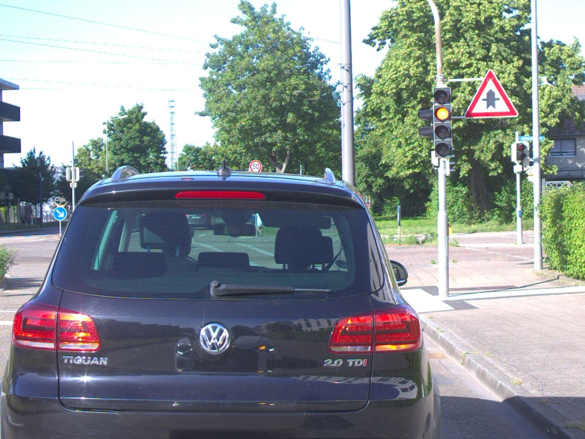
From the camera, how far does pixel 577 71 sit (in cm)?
5020

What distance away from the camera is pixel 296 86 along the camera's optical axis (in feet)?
218

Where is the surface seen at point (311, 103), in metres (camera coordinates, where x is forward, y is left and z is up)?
(67.21, -1.04, 6.19)

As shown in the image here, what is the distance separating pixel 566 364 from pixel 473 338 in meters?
2.36

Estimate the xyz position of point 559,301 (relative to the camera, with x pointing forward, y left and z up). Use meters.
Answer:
(18.06, -3.86, -1.17)

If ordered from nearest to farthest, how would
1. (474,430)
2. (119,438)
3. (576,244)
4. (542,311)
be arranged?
(119,438), (474,430), (542,311), (576,244)

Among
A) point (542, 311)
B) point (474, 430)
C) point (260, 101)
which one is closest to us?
point (474, 430)

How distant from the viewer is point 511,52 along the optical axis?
49.3m

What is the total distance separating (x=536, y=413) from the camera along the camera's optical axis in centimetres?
886

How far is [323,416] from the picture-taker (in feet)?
15.3

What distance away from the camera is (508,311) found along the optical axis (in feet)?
55.2

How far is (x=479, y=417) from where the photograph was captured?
9.21 metres

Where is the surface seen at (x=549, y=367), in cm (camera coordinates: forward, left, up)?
(1090, -224, -128)

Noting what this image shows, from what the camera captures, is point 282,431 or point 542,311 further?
point 542,311

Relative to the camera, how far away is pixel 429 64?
49426 millimetres

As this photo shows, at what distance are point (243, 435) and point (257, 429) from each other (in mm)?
62

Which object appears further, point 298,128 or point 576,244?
point 298,128

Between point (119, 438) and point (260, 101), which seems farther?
point (260, 101)

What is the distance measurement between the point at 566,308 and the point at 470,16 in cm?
3479

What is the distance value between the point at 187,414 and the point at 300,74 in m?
66.6

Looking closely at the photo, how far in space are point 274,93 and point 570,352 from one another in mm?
55016

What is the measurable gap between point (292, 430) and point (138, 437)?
1.85ft

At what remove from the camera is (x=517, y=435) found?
8.52m
